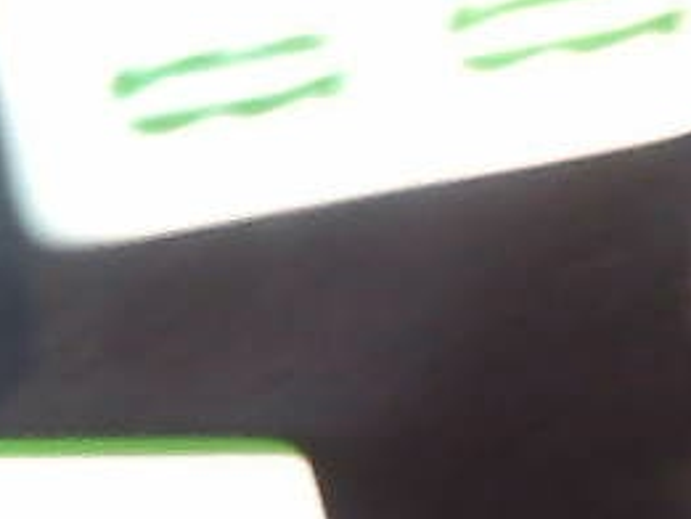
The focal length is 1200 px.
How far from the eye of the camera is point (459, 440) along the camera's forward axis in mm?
111

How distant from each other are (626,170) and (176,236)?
37 mm

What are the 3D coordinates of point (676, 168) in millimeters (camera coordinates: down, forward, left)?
(-8, 104, -27)

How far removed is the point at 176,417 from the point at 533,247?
3.4 centimetres

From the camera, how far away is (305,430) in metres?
0.108

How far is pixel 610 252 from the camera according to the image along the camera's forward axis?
10.6 cm

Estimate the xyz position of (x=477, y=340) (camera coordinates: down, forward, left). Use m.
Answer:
(0.007, 0.107, -0.011)

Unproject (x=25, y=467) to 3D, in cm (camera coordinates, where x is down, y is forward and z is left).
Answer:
(1.6, 9.3, 2.5)

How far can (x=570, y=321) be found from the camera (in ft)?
0.355

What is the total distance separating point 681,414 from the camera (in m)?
0.114

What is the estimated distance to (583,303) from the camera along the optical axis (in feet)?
0.353

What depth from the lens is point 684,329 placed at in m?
0.110

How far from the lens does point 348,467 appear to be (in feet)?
0.361

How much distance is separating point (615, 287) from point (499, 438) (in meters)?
0.017

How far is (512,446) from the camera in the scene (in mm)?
112
